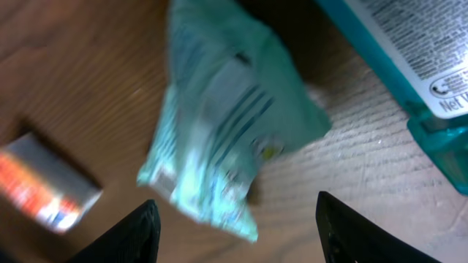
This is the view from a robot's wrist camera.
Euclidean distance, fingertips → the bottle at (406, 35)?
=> 3.3 in
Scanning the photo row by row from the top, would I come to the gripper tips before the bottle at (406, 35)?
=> no
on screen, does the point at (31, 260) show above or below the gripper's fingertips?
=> below
